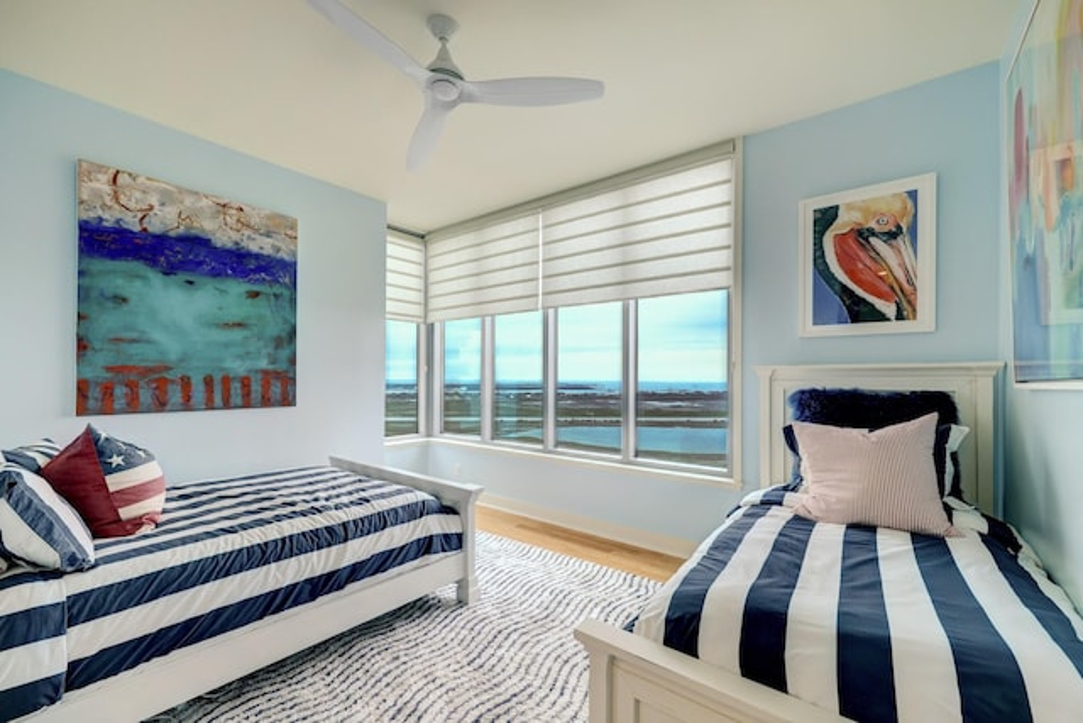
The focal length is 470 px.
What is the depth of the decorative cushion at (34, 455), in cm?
175.7
